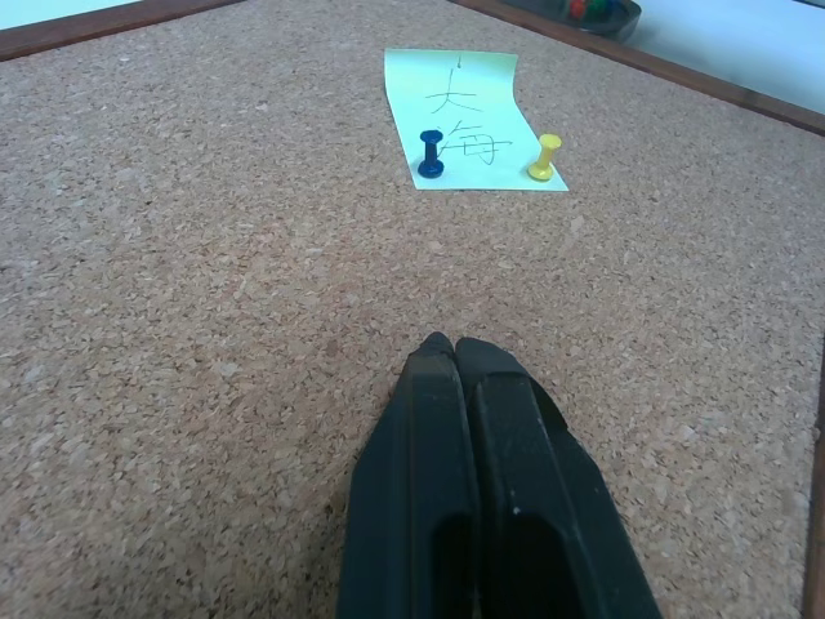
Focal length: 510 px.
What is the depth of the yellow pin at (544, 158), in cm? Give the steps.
Physical size ≈ 1.5 cm
Edges: (536, 179), (555, 134)
Size in the image = √((555 − 536)² + (179 − 134)²) = 49 px
Distance from the camera = focal length × physical size ÷ size in the image = 510 × 1.5 ÷ 49 = 15.6 cm
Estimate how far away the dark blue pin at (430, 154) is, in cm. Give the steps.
Physical size ≈ 1.4 cm
Edges: (430, 130), (430, 177)
Size in the image = 177 − 130 = 47 px
Distance from the camera = focal length × physical size ÷ size in the image = 510 × 1.4 ÷ 47 = 15.2 cm
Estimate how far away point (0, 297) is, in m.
0.107
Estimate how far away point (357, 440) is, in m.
0.097
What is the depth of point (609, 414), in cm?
10.8
